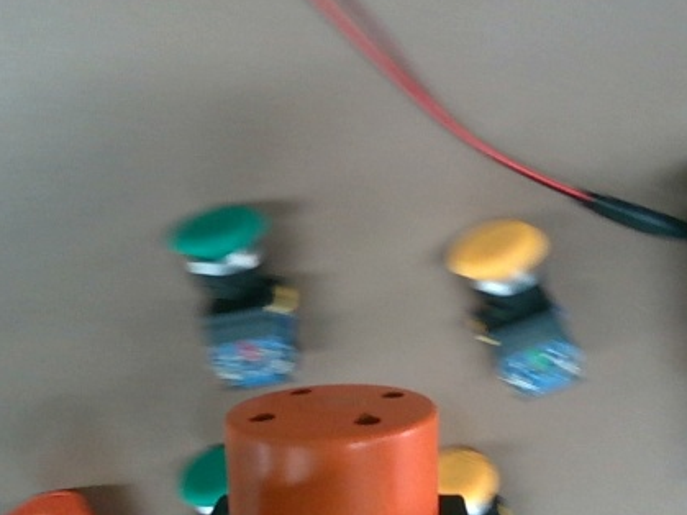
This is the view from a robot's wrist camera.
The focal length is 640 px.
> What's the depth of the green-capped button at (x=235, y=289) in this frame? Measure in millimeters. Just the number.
274
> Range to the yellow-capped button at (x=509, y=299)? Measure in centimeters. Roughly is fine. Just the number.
27
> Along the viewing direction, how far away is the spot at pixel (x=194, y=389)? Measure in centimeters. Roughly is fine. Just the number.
33
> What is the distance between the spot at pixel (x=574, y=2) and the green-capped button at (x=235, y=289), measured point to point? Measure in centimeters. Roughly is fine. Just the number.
18
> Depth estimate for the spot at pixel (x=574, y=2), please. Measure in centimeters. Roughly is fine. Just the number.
25
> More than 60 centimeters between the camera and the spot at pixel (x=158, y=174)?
No.
